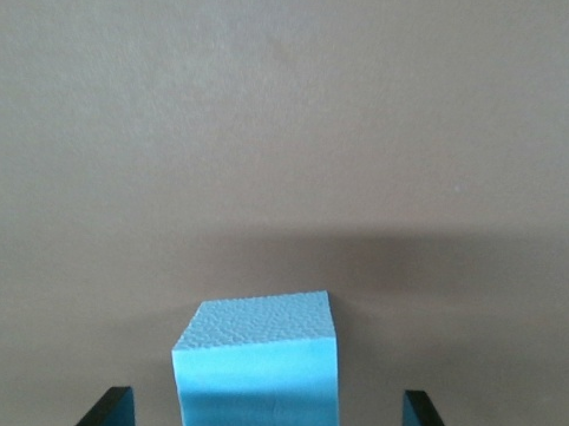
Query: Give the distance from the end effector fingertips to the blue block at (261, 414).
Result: about 8 millimeters
